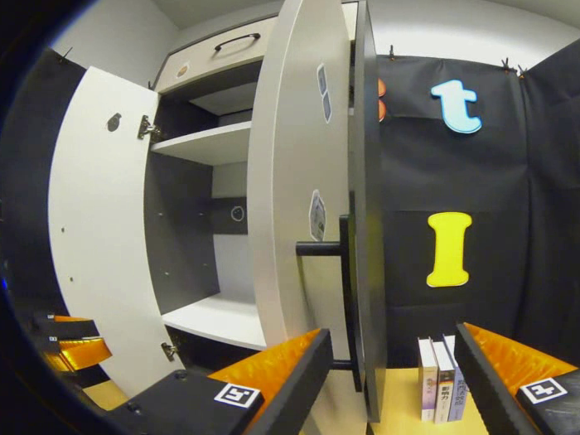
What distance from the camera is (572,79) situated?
1.182 ft

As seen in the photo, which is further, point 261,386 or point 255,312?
point 255,312

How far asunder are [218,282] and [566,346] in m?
1.183

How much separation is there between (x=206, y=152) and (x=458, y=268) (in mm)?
884

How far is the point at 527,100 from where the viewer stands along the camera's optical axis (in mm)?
610

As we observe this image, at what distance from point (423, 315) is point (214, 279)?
72.9 centimetres

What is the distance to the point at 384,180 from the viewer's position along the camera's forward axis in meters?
0.852

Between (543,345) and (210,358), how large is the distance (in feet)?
3.691

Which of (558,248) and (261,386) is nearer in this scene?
(261,386)

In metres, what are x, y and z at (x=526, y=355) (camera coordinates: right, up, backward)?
(0.091, -0.072, -0.063)

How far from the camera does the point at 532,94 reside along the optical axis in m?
0.576

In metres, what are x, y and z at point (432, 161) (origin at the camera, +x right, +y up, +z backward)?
(0.478, 0.224, -0.786)

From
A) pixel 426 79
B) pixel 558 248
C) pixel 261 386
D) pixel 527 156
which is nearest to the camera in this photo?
pixel 261 386

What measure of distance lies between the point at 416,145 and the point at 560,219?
595 millimetres

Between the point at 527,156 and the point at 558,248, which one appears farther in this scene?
the point at 527,156

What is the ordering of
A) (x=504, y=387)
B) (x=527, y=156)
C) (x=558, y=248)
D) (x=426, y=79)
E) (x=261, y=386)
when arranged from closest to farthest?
(x=504, y=387) < (x=261, y=386) < (x=558, y=248) < (x=527, y=156) < (x=426, y=79)

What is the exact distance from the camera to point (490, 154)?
699 mm

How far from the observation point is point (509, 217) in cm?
67.5

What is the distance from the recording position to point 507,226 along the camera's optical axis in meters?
0.679

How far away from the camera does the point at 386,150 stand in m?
0.847

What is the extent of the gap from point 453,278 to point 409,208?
33.0cm

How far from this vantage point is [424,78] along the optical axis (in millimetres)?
788

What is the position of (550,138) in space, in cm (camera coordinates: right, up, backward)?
(84.8, 32.0, -52.5)
